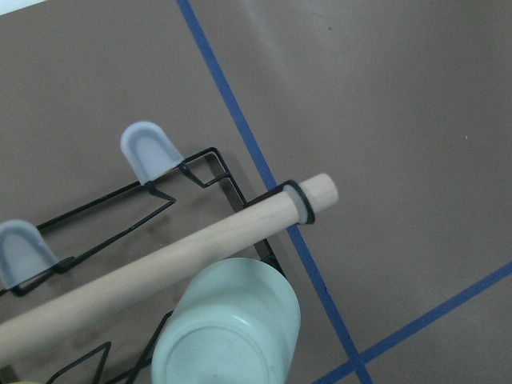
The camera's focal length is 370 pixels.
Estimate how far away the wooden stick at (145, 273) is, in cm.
13.0
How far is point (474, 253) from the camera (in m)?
0.352
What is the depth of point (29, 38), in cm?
31.3
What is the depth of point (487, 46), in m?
0.381
